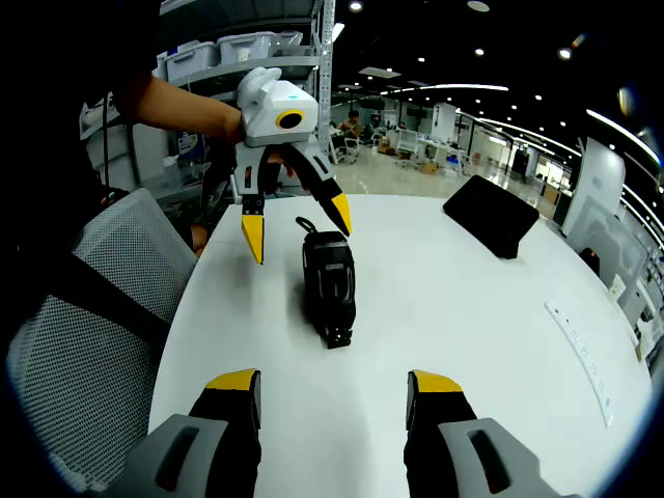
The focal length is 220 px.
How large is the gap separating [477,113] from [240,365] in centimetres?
627.0

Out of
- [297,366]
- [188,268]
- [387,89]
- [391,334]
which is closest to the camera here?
[297,366]

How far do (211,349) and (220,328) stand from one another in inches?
1.13

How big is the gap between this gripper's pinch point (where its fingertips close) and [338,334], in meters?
0.08

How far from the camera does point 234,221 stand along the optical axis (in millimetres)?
416

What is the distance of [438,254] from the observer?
0.35 m

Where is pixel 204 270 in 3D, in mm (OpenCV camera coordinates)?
(-195, 10, 289)

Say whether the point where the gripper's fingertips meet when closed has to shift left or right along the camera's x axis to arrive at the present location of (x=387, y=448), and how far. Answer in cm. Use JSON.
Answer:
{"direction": "right", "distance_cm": 3.9}

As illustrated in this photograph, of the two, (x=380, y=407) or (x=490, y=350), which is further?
(x=490, y=350)

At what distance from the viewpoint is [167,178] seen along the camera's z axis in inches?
35.51

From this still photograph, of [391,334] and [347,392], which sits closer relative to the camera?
[347,392]

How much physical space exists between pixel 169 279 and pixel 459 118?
6141 millimetres

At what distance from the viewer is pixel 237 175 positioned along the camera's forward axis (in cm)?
20.8

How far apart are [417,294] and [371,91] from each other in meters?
5.84

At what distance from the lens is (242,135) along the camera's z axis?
20.4 centimetres

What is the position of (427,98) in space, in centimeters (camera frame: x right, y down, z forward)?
(231.1, -412.7, 396.1)

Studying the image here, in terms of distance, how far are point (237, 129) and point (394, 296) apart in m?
0.28

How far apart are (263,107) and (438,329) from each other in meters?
0.30

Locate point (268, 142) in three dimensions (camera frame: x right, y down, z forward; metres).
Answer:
(-0.071, -0.129, 0.201)

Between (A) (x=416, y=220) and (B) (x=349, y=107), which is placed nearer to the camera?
(A) (x=416, y=220)

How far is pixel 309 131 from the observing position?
0.20 m

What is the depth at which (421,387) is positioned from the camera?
8.4 cm

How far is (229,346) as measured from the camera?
0.20m

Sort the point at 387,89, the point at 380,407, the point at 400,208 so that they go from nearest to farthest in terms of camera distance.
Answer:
the point at 380,407 → the point at 400,208 → the point at 387,89

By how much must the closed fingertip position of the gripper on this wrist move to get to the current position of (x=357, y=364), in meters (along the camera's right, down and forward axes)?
(0.017, 0.035, 0.069)

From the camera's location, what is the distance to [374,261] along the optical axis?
32.5cm

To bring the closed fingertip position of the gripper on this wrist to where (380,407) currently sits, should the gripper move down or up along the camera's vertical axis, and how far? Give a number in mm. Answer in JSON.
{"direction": "down", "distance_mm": 64}
